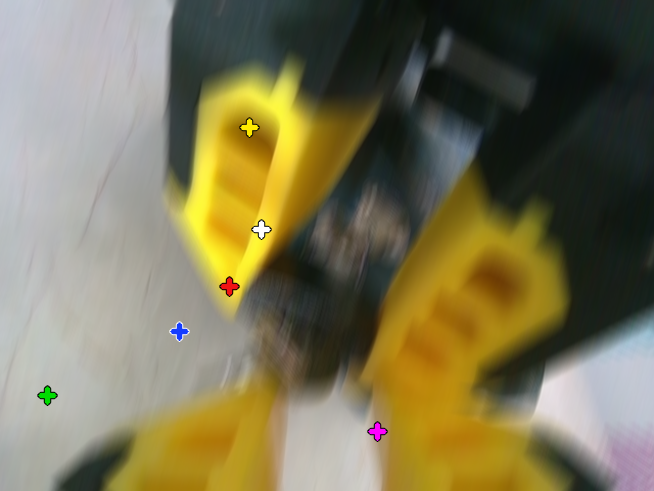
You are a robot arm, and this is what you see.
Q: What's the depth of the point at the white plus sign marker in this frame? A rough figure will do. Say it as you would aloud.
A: seven centimetres
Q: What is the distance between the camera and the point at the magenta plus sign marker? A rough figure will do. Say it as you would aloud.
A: nine centimetres
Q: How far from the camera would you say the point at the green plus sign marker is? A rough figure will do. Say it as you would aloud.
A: eleven centimetres
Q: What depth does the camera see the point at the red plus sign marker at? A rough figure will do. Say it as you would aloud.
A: nine centimetres
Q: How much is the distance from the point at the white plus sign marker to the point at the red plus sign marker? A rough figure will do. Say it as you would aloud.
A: two centimetres
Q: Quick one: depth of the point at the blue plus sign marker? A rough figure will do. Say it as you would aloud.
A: fourteen centimetres
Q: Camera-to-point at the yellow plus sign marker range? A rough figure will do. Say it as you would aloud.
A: six centimetres
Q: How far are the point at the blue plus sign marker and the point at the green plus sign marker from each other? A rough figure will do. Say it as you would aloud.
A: four centimetres
